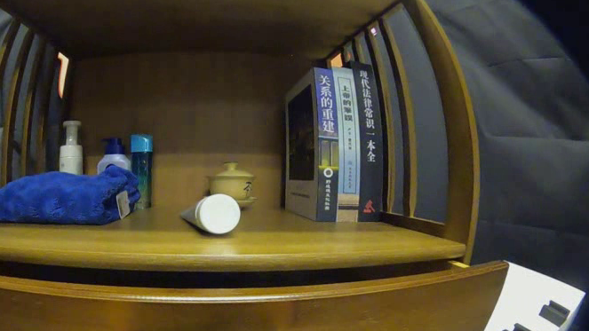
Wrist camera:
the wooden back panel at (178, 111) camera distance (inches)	21.2
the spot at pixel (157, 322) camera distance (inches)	4.4
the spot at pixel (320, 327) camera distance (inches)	5.6
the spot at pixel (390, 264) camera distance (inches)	7.6
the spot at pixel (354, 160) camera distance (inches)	16.2
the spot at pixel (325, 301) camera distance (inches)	5.7
